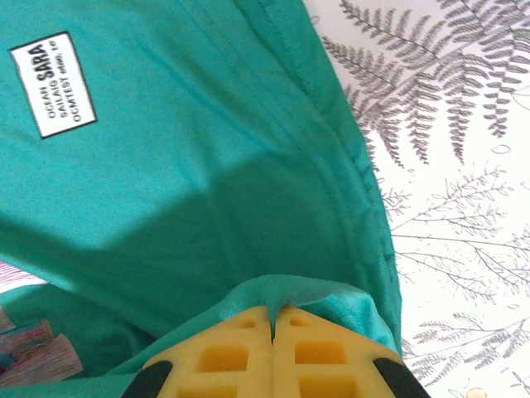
Say right or left: where is the cloth at pixel (x=219, y=173) relative to the gripper jaws in the photo? Format: JSON
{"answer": "left"}
Does the gripper lie to the right of the white label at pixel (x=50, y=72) in the frame? Format: JSON
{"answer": true}
If the gripper were moved 7 cm forward, would its fingertips pass beyond the white label? Format: JSON
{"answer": false}
Which vertical direction in the frame moves the gripper away from the cloth at pixel (x=219, y=173)? Format: JSON
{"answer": "down"}
To place the cloth at pixel (x=219, y=173) at the white label, would a person move it down or up in the picture? Format: JSON
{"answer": "up"}
